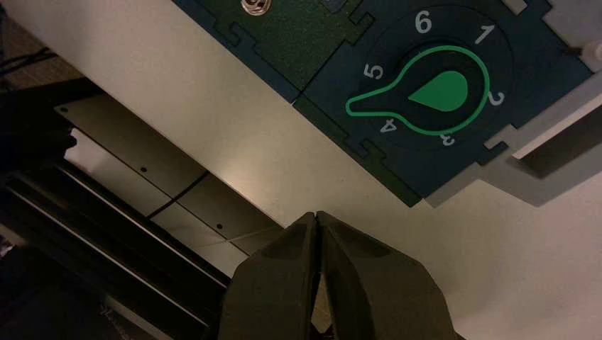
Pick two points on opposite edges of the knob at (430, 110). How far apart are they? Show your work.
Physical size ≈ 3.9 cm
Edges: (402, 67), (446, 134)
Size in the image = √((446 - 402)² + (134 - 67)²) = 80 px
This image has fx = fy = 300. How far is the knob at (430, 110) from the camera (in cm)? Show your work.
Depth = focal length × physical size / size in the image = 300 × 3.9 / 80 = 14.6 cm
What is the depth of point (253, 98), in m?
0.28
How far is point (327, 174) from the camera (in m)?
0.29
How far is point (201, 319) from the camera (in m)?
0.34
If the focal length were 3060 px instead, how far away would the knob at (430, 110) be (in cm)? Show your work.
Depth = focal length × physical size / size in the image = 3060 × 3.9 / 80 = 149.2 cm
